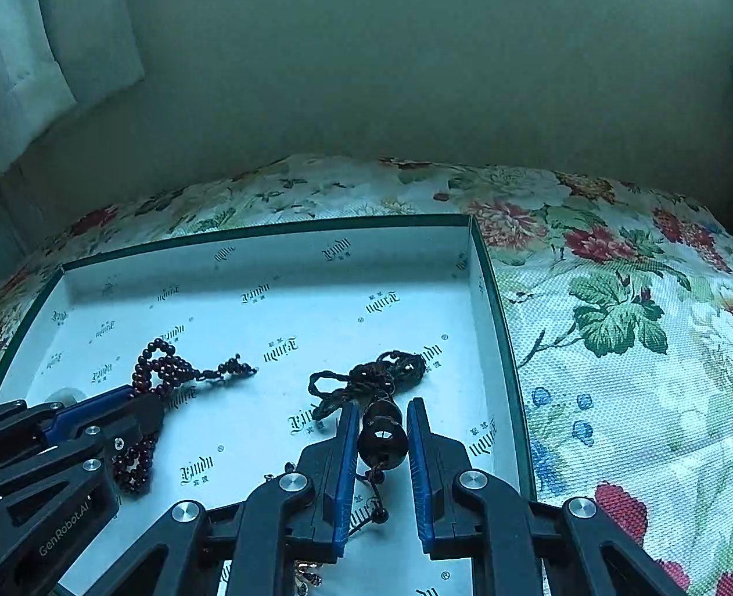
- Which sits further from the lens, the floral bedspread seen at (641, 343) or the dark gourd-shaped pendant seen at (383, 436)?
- The floral bedspread
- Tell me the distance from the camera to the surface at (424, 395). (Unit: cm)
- 15.0 cm
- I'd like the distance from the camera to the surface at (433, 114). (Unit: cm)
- 35.7 cm
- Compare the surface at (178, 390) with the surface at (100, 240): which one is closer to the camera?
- The surface at (178, 390)
